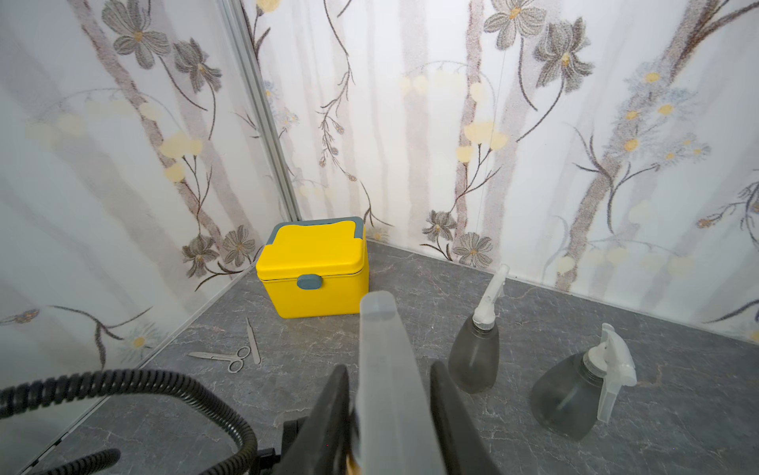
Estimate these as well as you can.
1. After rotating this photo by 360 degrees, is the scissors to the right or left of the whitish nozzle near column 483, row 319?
Left.
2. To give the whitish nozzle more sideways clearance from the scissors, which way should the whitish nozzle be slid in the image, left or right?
Right.
